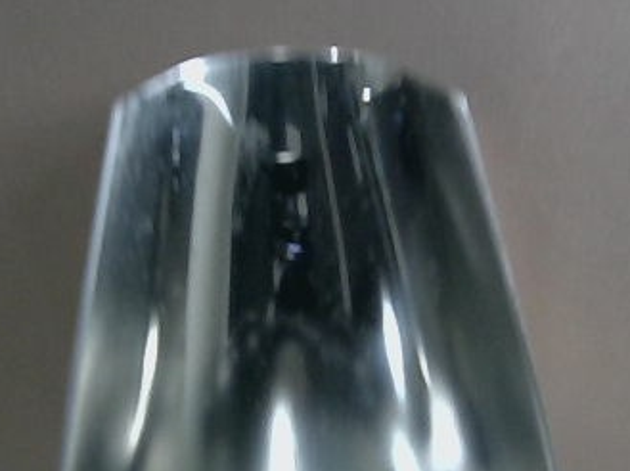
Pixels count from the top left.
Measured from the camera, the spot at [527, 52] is 21.0 centimetres away.
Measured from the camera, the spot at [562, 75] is 21.2 centimetres away.
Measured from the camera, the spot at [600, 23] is 21.1 centimetres away.
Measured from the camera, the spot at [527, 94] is 21.1 centimetres away.
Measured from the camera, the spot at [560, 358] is 21.8 centimetres away.
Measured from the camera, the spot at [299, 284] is 19.1 centimetres away.
